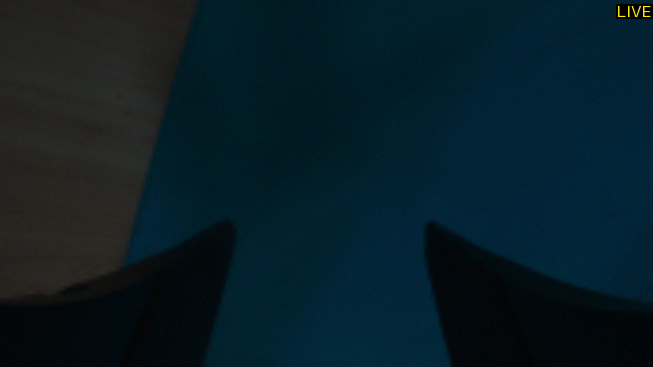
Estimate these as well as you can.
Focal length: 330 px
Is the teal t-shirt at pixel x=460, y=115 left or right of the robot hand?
Right
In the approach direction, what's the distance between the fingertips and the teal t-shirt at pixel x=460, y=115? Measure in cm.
7.7 cm
